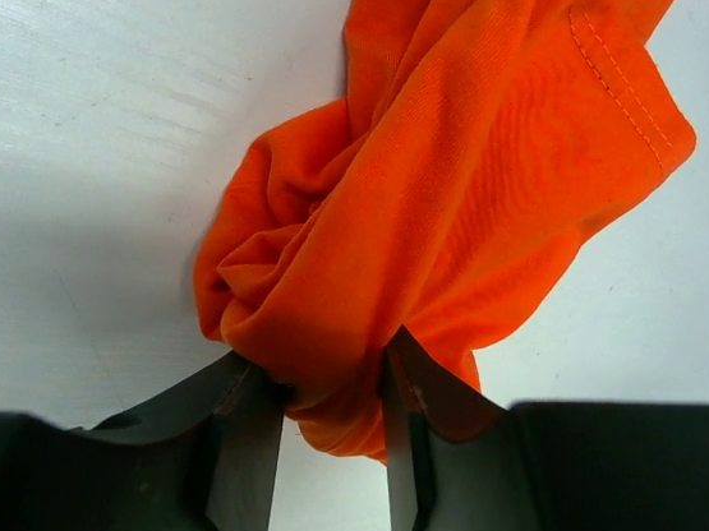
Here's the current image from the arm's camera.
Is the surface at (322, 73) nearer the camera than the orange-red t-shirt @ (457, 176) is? No
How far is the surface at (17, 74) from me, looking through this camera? Roughly 10.8 cm.
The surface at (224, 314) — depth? Looks like 12.3 cm.
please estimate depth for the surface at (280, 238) 12.9 cm from the camera.
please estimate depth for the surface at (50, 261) Depth: 12.1 cm.
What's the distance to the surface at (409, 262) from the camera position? Around 11.9 cm.
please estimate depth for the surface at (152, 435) Roughly 6.2 cm from the viewpoint.
